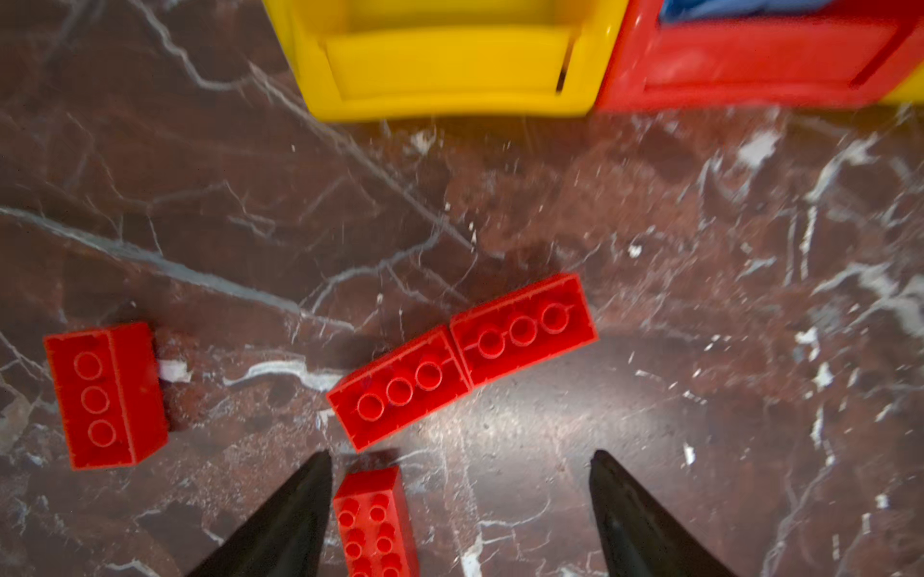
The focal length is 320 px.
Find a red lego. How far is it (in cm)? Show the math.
Position in the image: (104, 363)
Opposite edges: (96, 330), (120, 466)
Size in pixels = √((120 − 96)² + (466 − 330)²) = 138 px
True size ≈ 6.4 cm
Depth = focal length × true size ÷ size in pixels = 320 × 6.4 ÷ 138 = 14.8 cm
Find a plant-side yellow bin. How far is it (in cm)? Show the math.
Position in the image: (383, 58)
Opposite edges: (288, 60), (608, 60)
Size in pixels = 608 − 288 = 320 px
True size ≈ 11.9 cm
Depth = focal length × true size ÷ size in pixels = 320 × 11.9 ÷ 320 = 11.9 cm
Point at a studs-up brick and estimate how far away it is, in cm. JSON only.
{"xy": [370, 506], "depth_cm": 16.5}
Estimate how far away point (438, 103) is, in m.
0.13
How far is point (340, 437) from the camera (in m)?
0.18
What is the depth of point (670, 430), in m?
0.18
